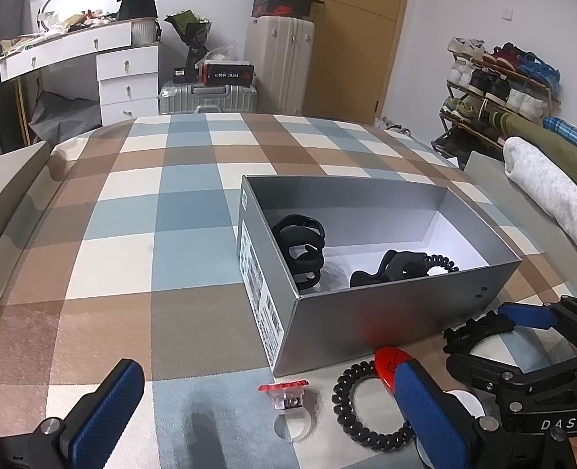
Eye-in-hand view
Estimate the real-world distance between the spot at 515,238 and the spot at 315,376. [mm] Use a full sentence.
The Euclidean distance from the spot at 515,238 to the spot at 315,376 measures 393 mm.

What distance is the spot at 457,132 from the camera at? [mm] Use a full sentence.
The spot at 457,132 is at a depth of 1514 mm.

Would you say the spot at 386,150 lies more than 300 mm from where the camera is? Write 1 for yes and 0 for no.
1

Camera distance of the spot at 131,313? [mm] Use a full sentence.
The distance from the camera to the spot at 131,313 is 154 mm.

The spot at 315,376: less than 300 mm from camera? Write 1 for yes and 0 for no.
1

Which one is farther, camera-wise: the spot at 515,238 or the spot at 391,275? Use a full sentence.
Given the spot at 515,238 and the spot at 391,275, the farther one from the lens is the spot at 515,238.

